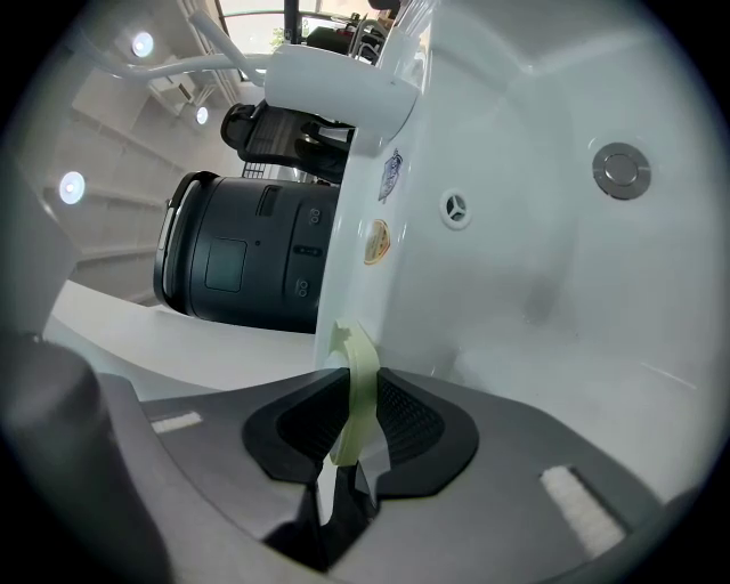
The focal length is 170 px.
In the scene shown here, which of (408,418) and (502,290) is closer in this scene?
(408,418)

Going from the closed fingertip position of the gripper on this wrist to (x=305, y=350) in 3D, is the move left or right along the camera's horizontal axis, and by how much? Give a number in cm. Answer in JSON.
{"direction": "left", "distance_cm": 13.7}

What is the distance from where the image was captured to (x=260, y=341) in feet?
1.211

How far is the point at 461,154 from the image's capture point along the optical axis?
0.092 m

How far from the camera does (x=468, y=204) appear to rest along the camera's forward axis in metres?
0.098

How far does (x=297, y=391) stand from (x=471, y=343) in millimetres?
113

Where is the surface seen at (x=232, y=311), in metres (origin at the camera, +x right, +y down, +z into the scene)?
(-0.406, 0.075, 0.445)

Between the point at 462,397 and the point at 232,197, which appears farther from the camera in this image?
the point at 232,197

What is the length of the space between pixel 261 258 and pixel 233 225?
146 millimetres

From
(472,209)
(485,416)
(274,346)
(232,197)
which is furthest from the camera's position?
(232,197)

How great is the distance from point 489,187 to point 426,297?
9.1 centimetres

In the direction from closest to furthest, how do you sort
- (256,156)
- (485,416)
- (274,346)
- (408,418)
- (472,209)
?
(485,416) → (408,418) → (472,209) → (274,346) → (256,156)

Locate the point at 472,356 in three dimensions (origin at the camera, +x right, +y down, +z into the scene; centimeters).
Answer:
(7.5, 4.9, 10.6)

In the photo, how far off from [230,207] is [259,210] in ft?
0.331

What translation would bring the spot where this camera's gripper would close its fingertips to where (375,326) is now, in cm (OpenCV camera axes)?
(1.4, -2.6, 0.9)

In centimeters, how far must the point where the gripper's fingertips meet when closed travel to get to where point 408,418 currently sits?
4.6

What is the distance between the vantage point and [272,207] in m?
0.476

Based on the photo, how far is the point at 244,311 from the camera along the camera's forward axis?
456mm

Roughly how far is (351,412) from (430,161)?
0.571 ft

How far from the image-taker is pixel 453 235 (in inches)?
3.97

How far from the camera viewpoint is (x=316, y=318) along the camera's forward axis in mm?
515

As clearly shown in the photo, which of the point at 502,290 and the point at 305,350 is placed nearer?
the point at 502,290

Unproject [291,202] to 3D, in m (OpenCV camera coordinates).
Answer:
(-0.238, -0.270, 0.494)

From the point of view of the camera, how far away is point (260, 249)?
18.19 inches

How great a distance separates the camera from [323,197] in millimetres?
528

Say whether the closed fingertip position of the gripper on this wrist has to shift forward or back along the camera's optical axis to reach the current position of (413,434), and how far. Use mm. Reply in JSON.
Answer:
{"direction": "back", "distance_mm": 40}

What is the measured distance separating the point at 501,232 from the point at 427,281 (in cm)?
6.7
